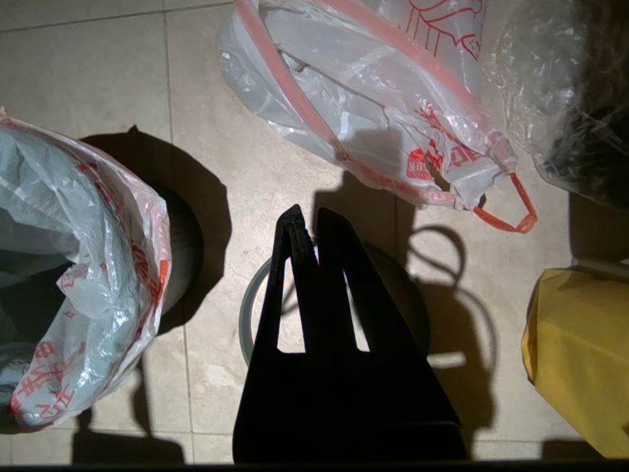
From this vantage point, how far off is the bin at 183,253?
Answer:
54.1 cm
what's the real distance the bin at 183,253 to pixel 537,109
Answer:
44.7 cm
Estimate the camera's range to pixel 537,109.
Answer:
47.1 cm
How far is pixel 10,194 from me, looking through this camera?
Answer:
35.6 cm
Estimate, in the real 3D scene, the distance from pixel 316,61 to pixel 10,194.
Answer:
30.4 cm
